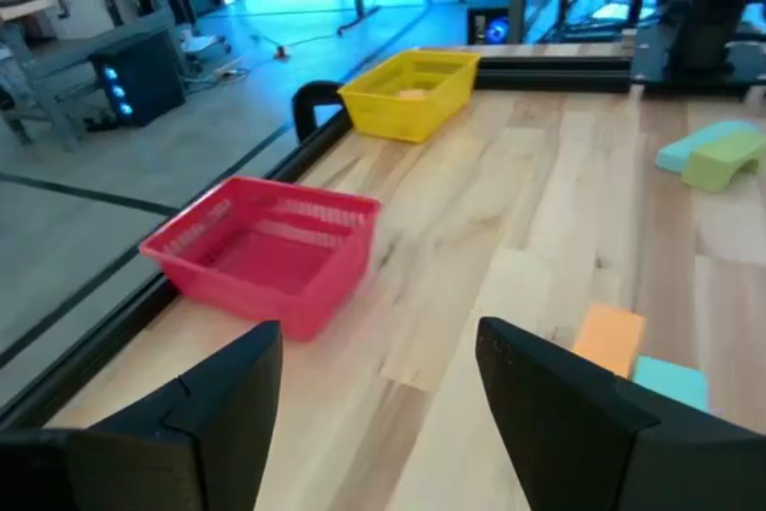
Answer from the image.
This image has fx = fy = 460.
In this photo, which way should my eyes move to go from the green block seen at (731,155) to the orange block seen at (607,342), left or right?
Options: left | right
left
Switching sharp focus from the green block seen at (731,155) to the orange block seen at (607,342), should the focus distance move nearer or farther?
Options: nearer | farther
nearer
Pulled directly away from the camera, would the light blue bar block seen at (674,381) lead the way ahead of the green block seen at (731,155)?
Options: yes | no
no
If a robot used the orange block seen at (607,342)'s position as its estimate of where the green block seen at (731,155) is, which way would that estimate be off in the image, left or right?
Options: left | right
left
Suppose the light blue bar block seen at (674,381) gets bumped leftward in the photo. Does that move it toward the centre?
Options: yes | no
yes
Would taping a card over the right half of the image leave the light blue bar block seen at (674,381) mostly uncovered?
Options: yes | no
no
